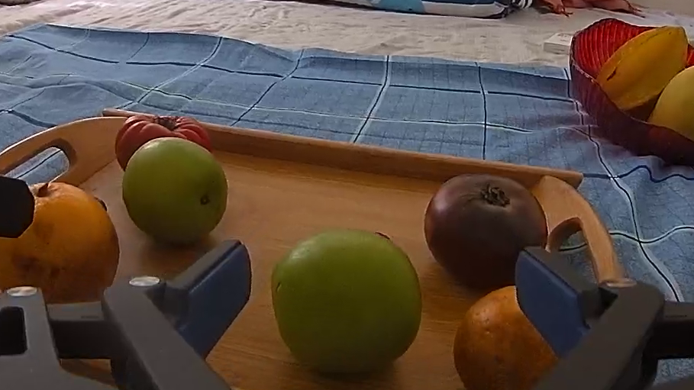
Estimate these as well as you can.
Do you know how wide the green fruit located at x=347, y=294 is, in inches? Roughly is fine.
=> 2 inches
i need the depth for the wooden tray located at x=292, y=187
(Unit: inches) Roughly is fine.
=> 15 inches
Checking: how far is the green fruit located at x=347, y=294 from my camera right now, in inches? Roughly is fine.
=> 8 inches
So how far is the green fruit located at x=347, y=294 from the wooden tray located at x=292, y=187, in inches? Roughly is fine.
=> 7 inches
